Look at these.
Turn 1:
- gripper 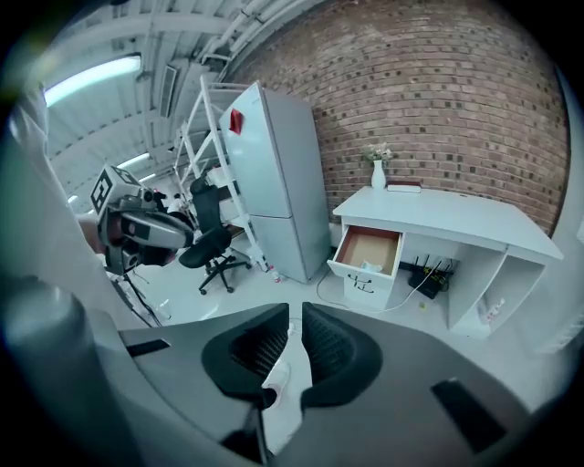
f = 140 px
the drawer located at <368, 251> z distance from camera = 0.7m
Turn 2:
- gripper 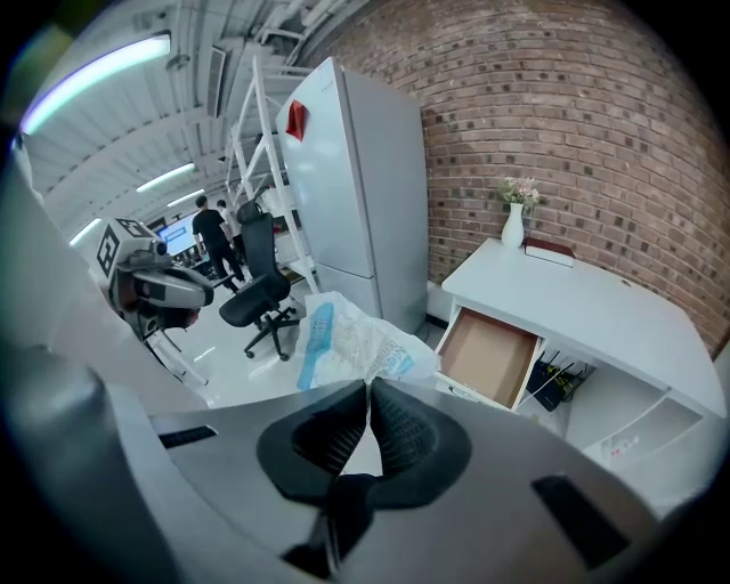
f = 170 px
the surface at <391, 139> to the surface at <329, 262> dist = 0.7m
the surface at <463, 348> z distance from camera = 0.6m
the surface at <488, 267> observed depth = 0.6m
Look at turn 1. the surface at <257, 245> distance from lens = 1.5m
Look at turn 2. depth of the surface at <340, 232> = 0.8m
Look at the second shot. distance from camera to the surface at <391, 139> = 0.6m
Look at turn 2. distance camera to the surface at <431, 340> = 1.3m
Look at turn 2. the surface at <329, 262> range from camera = 1.0m
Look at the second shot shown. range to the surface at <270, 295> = 1.2m
